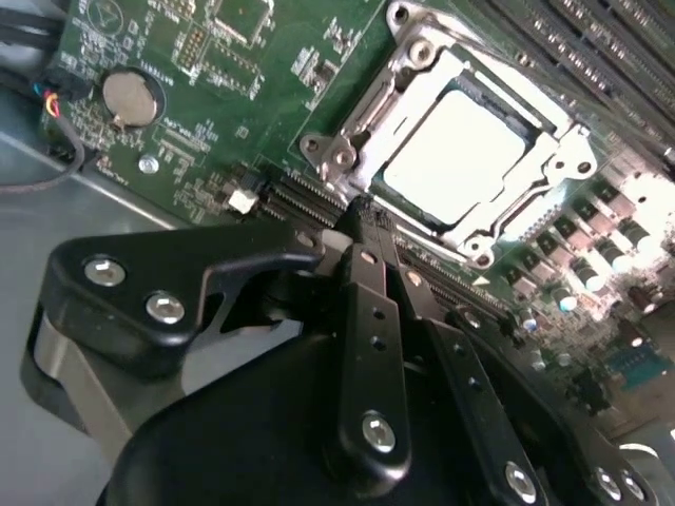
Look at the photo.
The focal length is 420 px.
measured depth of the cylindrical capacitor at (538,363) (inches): 8.5
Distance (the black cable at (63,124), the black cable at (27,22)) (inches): 1.8
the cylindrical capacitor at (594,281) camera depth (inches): 7.3
